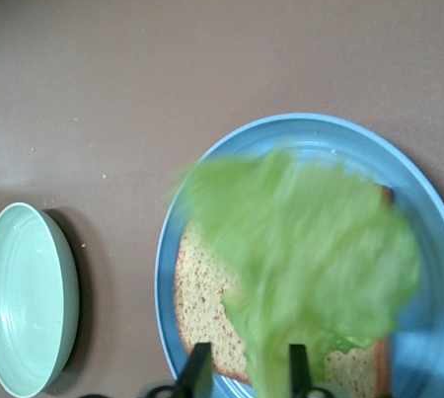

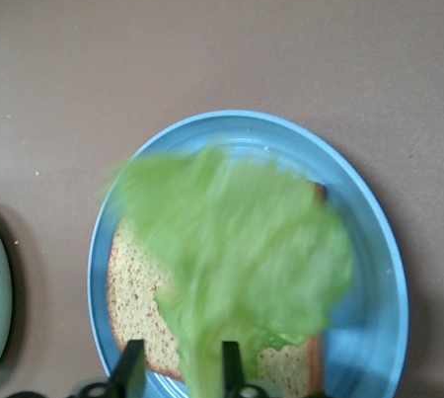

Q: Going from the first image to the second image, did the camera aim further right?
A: Yes.
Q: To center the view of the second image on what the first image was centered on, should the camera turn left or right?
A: Left.
